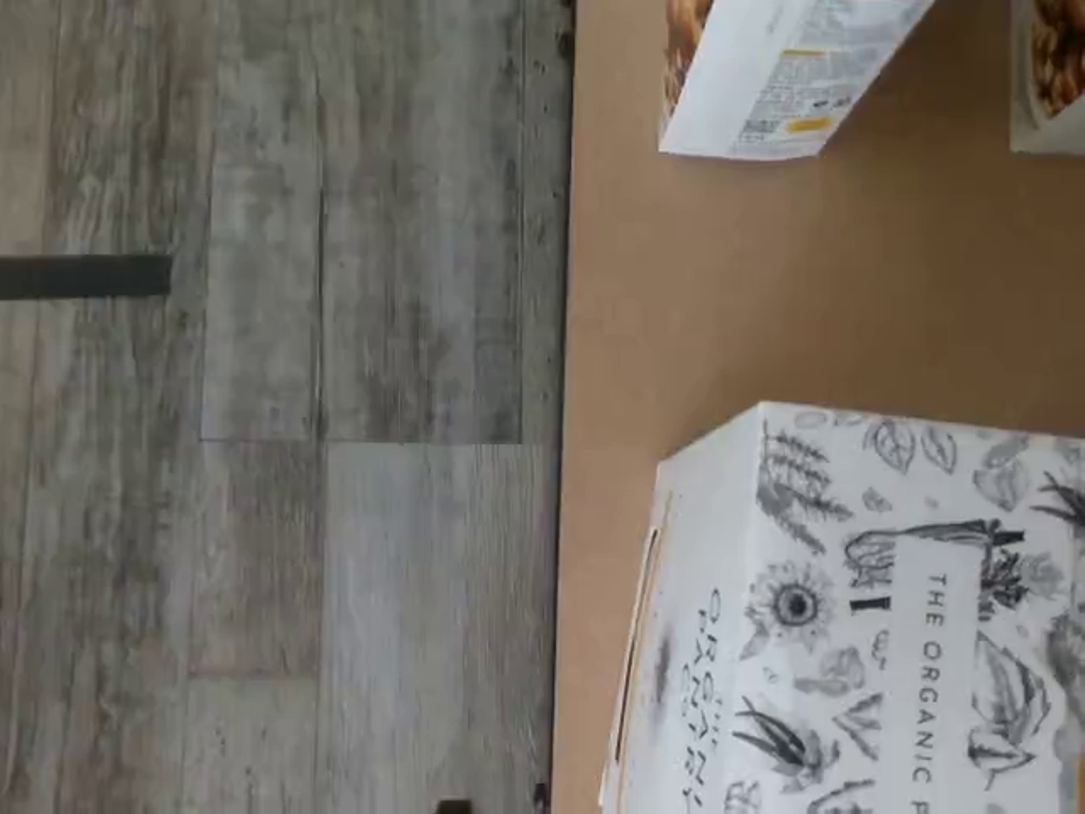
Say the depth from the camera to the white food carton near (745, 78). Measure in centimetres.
~30.3 centimetres.

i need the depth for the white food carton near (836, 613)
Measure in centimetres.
~17.4 centimetres.

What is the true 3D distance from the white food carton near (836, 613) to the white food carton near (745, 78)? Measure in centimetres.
~18.7 centimetres.

